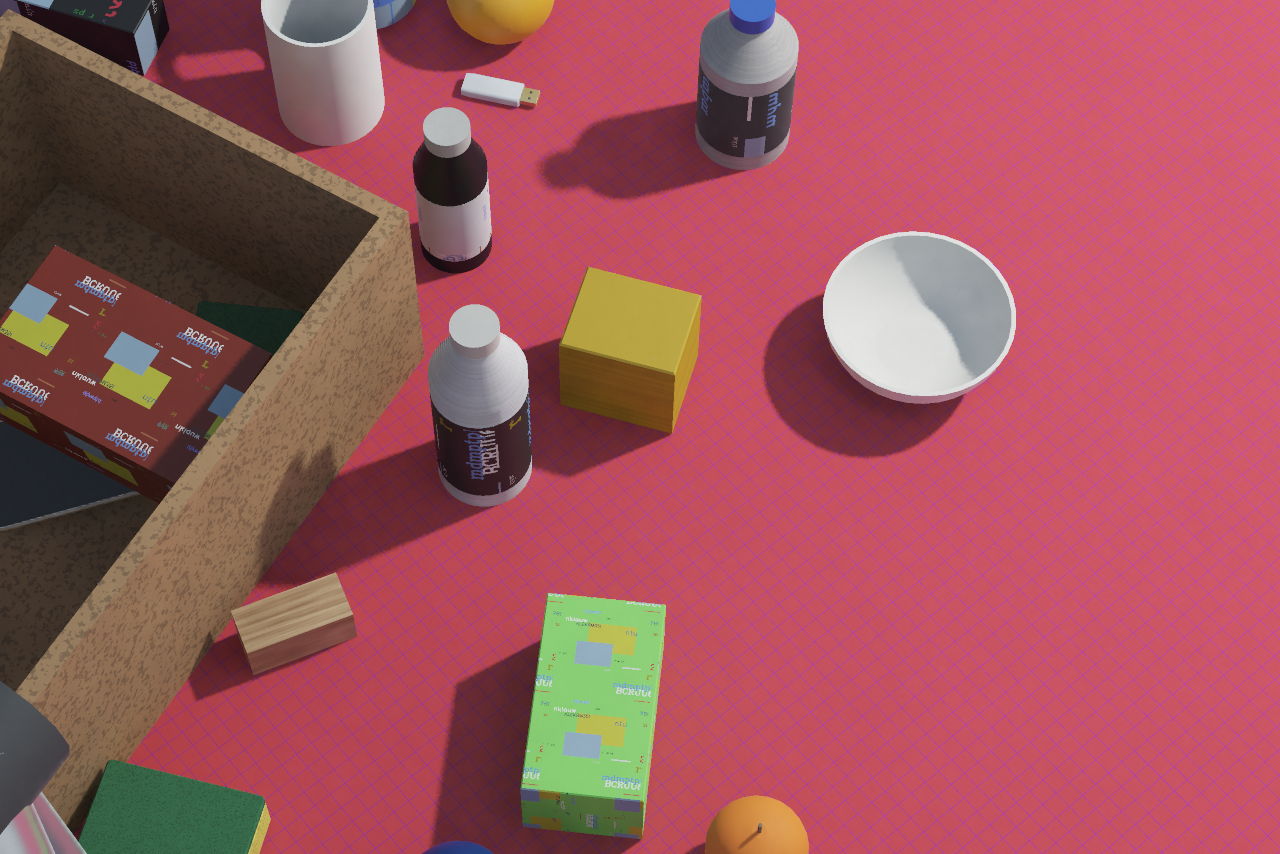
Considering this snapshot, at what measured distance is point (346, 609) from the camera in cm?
159.3

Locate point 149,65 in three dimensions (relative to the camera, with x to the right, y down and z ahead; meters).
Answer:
(-0.345, -0.254, 1.832)

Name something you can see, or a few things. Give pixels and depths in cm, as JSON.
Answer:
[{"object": "bottle", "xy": [746, 85], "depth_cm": 171.3}]

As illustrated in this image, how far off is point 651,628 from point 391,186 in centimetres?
40.7

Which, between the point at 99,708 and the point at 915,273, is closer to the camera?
the point at 99,708

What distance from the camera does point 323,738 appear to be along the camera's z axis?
158.6cm

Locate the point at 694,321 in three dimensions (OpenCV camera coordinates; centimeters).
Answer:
(3.5, -6.7, 165.5)

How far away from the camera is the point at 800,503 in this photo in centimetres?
167.0

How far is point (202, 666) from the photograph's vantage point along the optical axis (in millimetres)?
1608

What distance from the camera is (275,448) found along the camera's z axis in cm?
155.7

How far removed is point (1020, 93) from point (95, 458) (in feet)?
2.279

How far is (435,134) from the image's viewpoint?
1.644 m

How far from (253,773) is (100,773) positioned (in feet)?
0.299

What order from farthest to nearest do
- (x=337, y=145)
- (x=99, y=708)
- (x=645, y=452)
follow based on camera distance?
(x=337, y=145) > (x=645, y=452) > (x=99, y=708)

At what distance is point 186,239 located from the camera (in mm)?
1743

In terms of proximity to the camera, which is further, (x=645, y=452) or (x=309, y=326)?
(x=645, y=452)

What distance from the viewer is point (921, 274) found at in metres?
1.736

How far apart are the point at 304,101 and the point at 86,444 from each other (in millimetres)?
313
